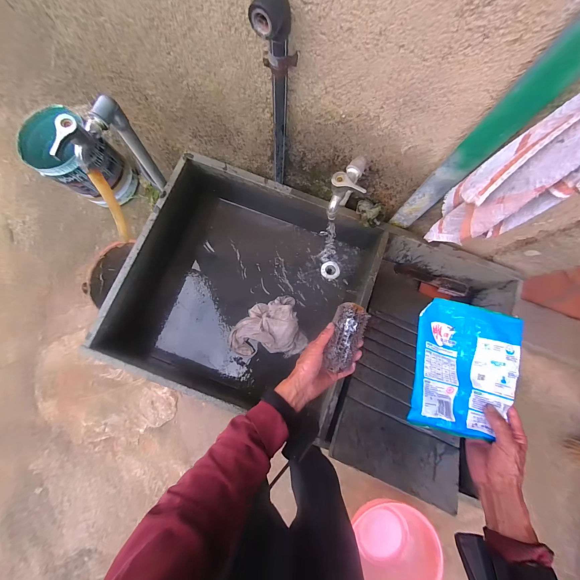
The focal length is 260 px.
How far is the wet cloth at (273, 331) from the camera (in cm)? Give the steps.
Edge pixels: (228, 340), (308, 340)
Real size ≈ 22.3 cm
Size in pixels = 308 - 228 = 80 px
Depth = focal length * real size / size in pixels = 260 * 22.3 / 80 = 72.5 cm
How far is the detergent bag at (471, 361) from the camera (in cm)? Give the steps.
Edge pixels: (475, 306), (456, 435)
Real size ≈ 21.9 cm
Size in pixels = sqrt((475 - 456)^2 + (435 - 306)^2) = 130 px
Depth = focal length * real size / size in pixels = 260 * 21.9 / 130 = 43.8 cm
